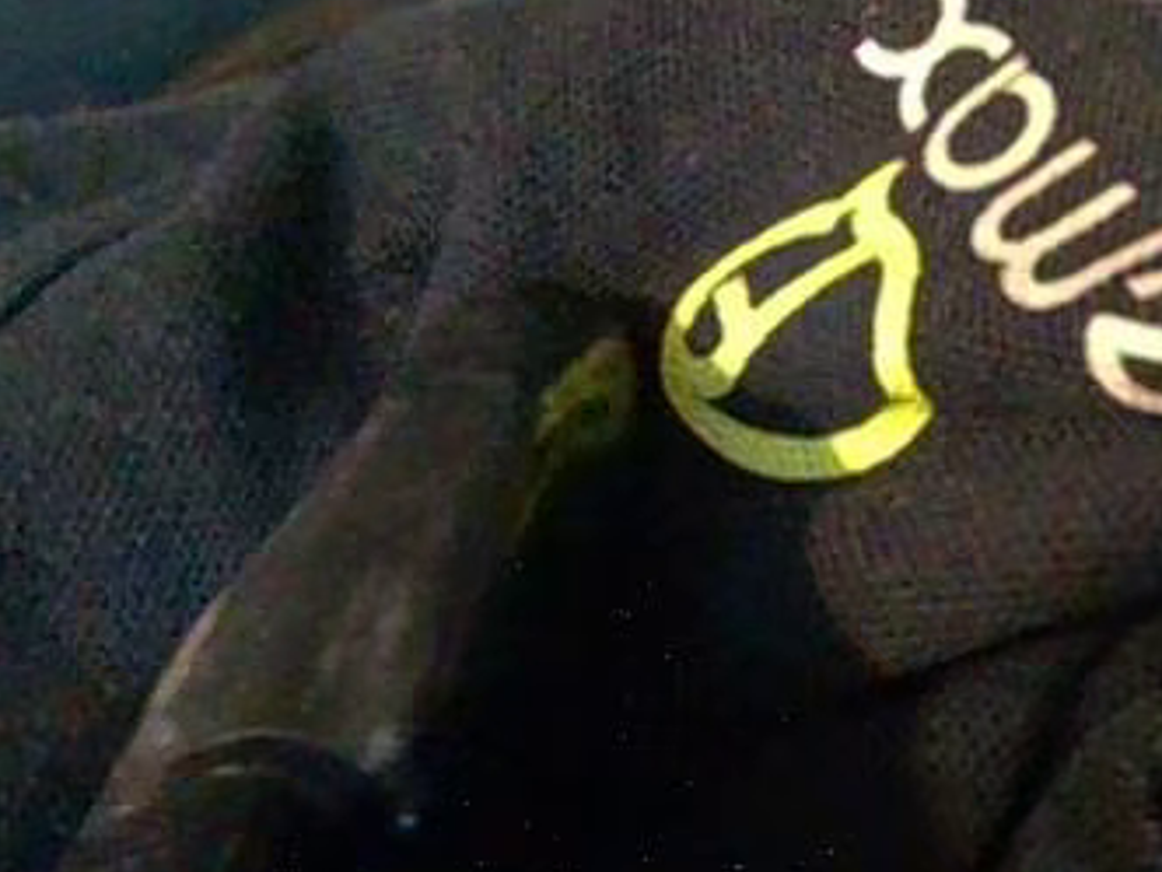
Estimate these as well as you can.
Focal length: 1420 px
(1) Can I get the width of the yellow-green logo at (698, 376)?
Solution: 0.017 meters
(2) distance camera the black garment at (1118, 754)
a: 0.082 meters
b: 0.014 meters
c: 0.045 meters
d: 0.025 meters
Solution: a
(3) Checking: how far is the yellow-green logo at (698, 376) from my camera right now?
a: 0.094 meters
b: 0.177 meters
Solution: a
